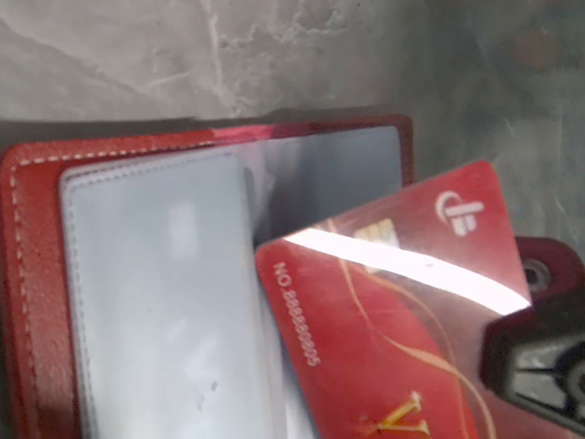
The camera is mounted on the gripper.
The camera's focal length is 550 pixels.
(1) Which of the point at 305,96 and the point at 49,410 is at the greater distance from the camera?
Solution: the point at 305,96
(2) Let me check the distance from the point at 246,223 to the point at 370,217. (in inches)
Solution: 1.2in
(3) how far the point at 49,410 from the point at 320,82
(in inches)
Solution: 4.7in
